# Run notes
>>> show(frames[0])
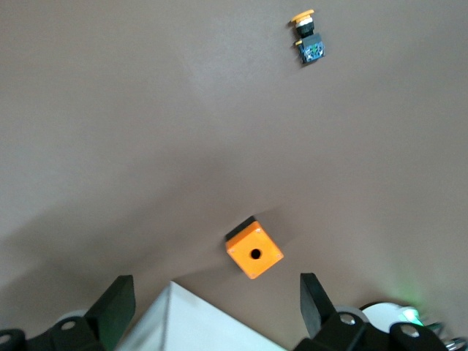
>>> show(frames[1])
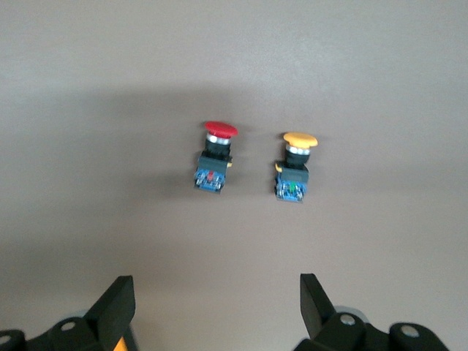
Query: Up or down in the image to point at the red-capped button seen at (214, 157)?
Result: up
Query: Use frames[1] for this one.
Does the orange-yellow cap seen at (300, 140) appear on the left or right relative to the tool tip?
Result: right
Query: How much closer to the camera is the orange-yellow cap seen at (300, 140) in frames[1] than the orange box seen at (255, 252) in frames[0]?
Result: 206 millimetres
